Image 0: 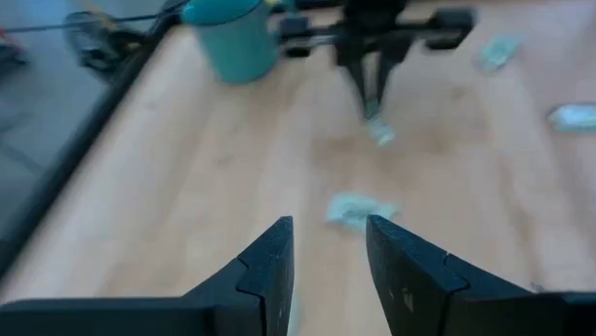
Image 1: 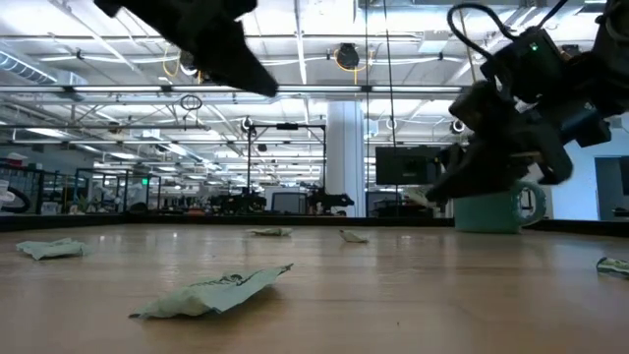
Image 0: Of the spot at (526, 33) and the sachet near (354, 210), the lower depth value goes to the sachet near (354, 210).
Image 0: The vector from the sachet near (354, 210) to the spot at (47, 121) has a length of 243.2 cm.
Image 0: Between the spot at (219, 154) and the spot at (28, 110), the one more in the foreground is the spot at (219, 154).
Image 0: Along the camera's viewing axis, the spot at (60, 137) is 189.9 cm out.
